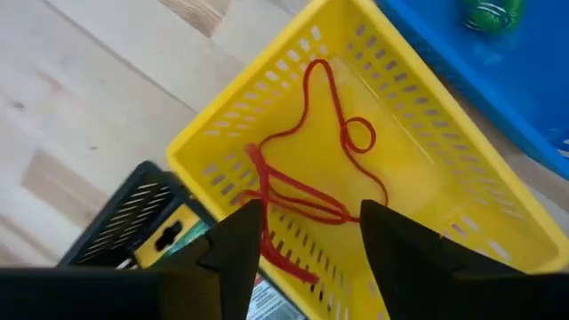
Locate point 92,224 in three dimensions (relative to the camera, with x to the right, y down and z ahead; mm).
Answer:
(-107, 35, 159)

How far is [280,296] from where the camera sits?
0.190 meters

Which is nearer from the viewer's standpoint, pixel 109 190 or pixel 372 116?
pixel 372 116

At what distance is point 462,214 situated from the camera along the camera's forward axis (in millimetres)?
172

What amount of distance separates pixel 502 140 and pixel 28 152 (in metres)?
0.328

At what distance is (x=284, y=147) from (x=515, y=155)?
0.456 feet

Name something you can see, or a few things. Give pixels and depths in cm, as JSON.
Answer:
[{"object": "yellow basket", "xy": [222, 133], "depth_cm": 15.8}]

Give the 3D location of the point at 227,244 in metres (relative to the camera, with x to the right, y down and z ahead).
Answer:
(-0.014, 0.020, 0.069)

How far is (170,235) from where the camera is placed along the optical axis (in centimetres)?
19.7

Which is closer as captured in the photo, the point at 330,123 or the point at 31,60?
the point at 330,123

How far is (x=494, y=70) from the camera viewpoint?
0.160 meters

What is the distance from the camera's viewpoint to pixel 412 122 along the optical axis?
0.161 metres

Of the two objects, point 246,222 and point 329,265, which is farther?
point 329,265

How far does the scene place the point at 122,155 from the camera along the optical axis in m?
0.206

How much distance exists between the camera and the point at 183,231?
0.193 m

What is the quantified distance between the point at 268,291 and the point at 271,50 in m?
0.150

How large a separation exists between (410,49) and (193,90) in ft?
0.437

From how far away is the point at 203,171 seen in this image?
5.85 inches
